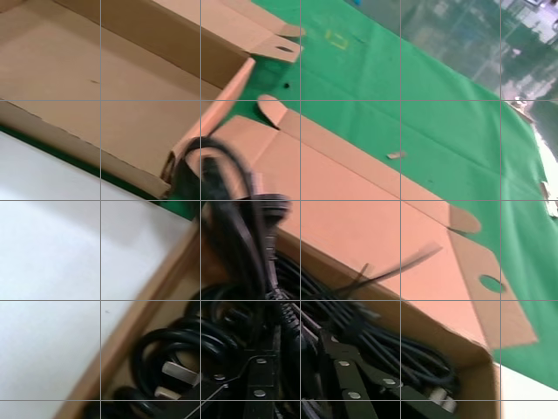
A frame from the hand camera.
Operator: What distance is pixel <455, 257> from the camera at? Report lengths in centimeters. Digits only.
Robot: 35.5
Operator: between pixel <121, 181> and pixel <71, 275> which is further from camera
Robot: pixel <121, 181>
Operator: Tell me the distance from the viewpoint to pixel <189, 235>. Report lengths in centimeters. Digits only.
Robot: 22.0
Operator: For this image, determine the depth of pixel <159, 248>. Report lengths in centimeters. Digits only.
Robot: 26.1
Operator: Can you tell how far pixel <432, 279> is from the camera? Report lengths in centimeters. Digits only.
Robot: 30.2
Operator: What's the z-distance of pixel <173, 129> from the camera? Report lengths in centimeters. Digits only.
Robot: 33.4
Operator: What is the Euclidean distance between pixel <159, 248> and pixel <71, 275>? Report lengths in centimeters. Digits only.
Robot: 6.0
